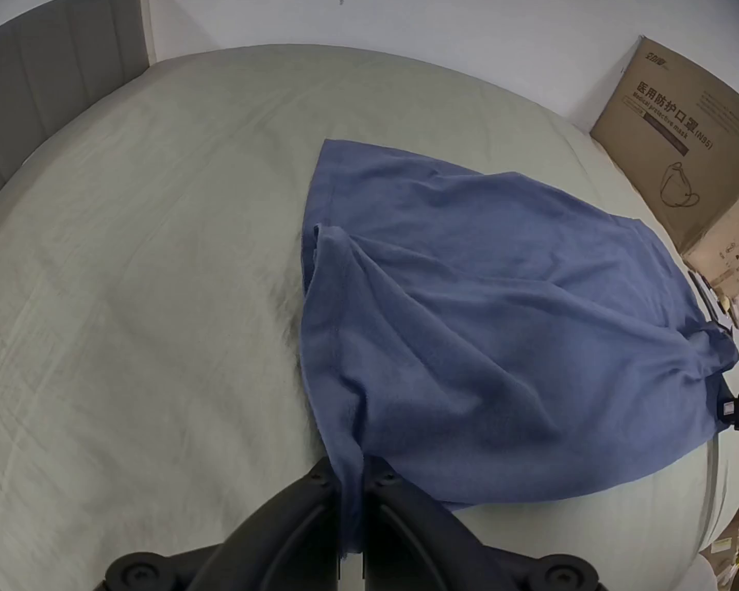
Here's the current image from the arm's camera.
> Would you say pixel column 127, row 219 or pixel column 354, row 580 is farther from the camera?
Pixel column 127, row 219
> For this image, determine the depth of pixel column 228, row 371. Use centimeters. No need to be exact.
14 cm
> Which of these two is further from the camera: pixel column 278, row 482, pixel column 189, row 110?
Pixel column 189, row 110
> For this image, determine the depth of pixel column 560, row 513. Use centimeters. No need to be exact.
13 cm
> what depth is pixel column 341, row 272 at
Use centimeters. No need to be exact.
17 cm
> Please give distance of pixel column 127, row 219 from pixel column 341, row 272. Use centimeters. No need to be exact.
20 cm
